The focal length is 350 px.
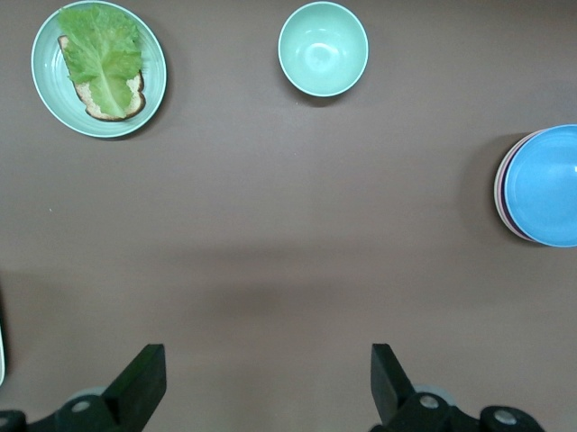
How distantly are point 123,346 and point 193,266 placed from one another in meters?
0.20

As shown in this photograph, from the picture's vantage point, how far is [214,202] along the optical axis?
0.59 metres

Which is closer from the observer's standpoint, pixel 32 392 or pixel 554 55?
pixel 554 55

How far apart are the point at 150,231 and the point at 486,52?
0.64 m

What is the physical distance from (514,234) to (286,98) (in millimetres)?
471

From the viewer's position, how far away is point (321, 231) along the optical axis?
23.83 inches

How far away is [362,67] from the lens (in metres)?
0.52

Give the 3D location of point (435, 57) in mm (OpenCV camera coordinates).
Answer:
(237, -269, 573)

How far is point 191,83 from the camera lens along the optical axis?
0.56 meters

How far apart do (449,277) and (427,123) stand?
0.908 ft

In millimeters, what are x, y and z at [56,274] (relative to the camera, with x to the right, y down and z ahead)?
(-402, 95, 593)

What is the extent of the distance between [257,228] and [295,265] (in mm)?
93

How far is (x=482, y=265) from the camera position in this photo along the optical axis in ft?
2.07

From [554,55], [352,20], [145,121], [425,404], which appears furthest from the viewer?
[554,55]

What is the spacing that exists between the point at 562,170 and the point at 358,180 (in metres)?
0.36

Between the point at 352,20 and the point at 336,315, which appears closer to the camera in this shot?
the point at 352,20

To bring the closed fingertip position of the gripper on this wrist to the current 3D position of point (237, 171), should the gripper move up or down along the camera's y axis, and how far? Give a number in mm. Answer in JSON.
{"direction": "up", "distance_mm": 143}

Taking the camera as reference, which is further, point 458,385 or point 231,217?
point 458,385

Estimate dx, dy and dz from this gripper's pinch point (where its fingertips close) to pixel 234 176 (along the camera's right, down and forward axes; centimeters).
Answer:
(-8.4, -13.4, 42.0)

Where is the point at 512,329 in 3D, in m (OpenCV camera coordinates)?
(0.416, 0.208, 0.652)

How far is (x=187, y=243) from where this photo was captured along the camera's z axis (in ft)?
1.95

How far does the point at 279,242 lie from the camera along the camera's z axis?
0.60 meters

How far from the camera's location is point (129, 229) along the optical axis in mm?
588

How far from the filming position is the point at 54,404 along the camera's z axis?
627 mm

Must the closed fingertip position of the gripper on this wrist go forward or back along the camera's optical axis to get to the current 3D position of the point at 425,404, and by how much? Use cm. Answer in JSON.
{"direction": "back", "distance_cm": 6.2}

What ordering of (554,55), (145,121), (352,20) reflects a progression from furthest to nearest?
(554,55), (145,121), (352,20)

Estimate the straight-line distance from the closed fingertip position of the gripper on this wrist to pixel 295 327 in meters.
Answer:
0.48
